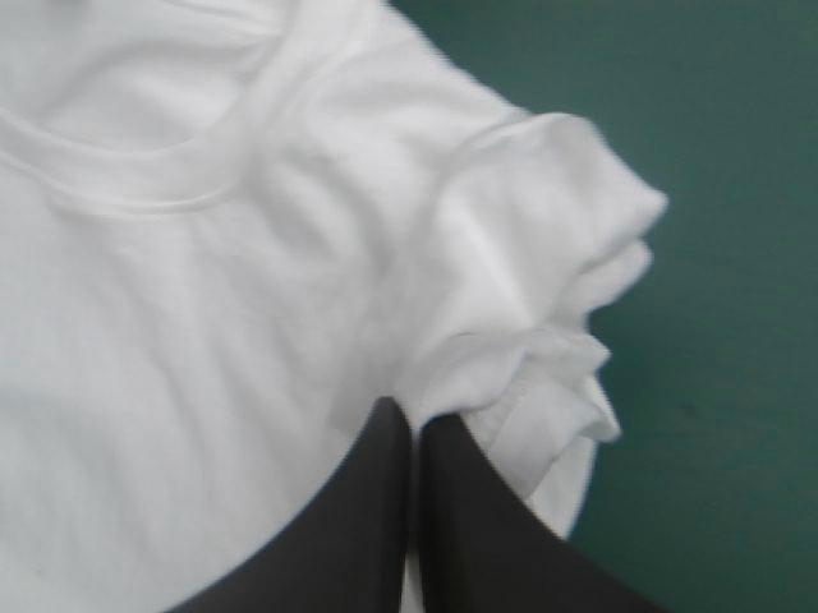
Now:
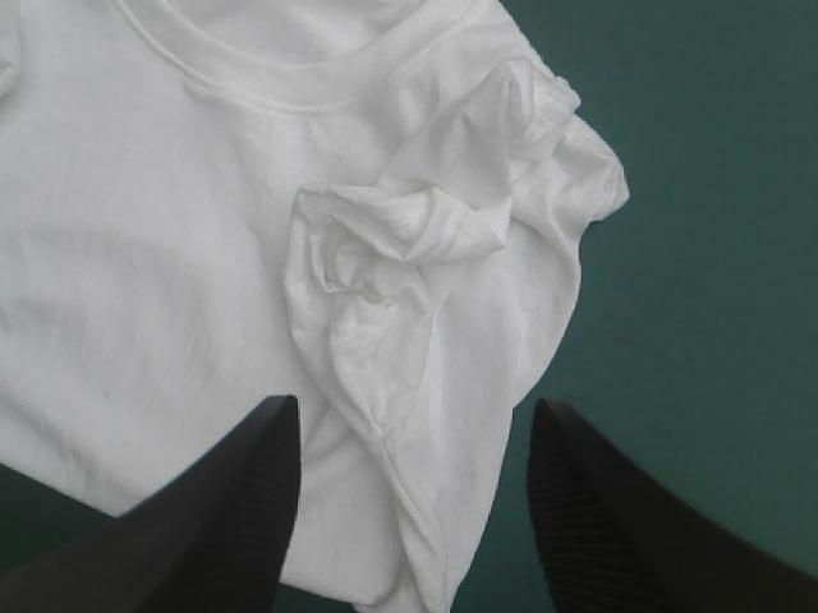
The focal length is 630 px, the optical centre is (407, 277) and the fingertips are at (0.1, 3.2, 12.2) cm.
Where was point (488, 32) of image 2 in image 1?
[376, 62]
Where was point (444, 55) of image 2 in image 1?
[318, 107]
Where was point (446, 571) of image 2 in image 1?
out of view
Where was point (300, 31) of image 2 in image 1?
[150, 105]
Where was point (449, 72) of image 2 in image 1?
[334, 126]
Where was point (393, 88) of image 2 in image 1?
[268, 161]
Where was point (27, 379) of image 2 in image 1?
out of view
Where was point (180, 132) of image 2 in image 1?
[51, 257]
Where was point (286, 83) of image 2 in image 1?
[153, 176]
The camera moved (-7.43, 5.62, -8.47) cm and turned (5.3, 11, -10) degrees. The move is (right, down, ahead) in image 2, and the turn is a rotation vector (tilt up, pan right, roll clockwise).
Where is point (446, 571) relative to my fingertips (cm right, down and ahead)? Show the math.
Match in image 1: out of view, so can't triangulate
Estimated depth ≈ 28.8 cm
Right of the camera = (x − centre x) × depth ÷ focal length = (446 − 407) × 28.8 ÷ 630 = 1.8 cm
Down from the camera = (y − centre y) × depth ÷ focal length = (571 − 277) × 28.8 ÷ 630 = 13.4 cm
From the fingertips = (right, down, depth) − fingertips = (1.8, 13.4, 28.8) − (0.1, 3.2, 12.2) = (1.7, 10.2, 16.6) cm
Would the fingertips close on that exact spot? no
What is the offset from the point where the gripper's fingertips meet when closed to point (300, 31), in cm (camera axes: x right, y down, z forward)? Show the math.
Match in image 1: (150, 105)
Lens distortion: small
Corrected for the turn = (150, 105) rotated by (-5.3, -11, 10) degrees = (37, 97)
Parallax in x = 37 − 300 = -263 px
Pixels from centre = 37 − 407 = -370 px
Depth = (focal length × move right − pixels from centre × move ahead) ÷ parallax = (630 × (-7.43) − (-370) × (-8.47)) ÷ (-263) = (-4680.9 − 3133.9) ÷ (-263) = -7814.8 ÷ (-263) = 29.7 cm
Right of the camera = (x − centre x) × depth ÷ focal length = (300 − 407) × 29.7 ÷ 630 = -5.0 cm
Down from the camera = (y − centre y) × depth ÷ focal length = (31 − 277) × 29.7 ÷ 630 = -11.6 cm
From the fingertips = (right, down, depth) − fingertips = (-5.0, -11.6, 29.7) − (0.1, 3.2, 12.2) = (-5.1, -14.8, 17.5) cm
Would the fingertips close on that exact spot? no
